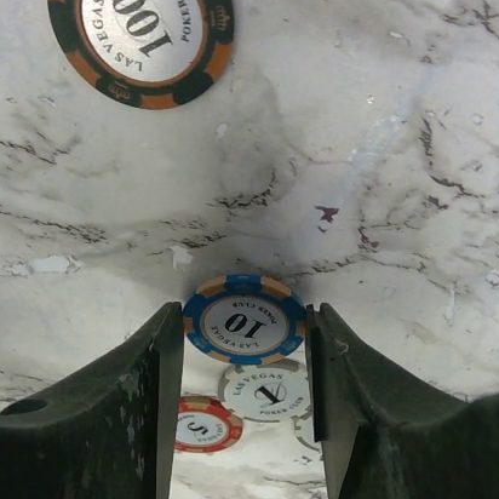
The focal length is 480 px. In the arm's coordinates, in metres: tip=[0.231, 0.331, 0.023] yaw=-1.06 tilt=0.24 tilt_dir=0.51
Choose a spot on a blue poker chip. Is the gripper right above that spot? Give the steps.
Blue poker chip: pixel (244, 320)
Where the gripper would land: (255, 313)
Offset right in the picture ≈ -0.004 m
Offset up in the picture ≈ -0.003 m
Picture right, in the arm's axes = (cos(yaw), sin(yaw)) = (cos(-1.06), sin(-1.06)) = (0.489, -0.872)
Picture up, in the arm's axes = (-sin(yaw), cos(yaw)) = (0.872, 0.489)
Move = offset right × picture right + offset up × picture up = -0.004 × (0.489, -0.872) + (-0.003) × (0.872, 0.489) = (-0.005, 0.002) m
Target = tip + move = (0.231, 0.331) + (-0.005, 0.002) = (0.226, 0.333) m
Distance to move = √((-0.005)² + 0.002²) = 0.005 m
Lined up (within 0.02 m)? 0.005 < 0.02, so yes
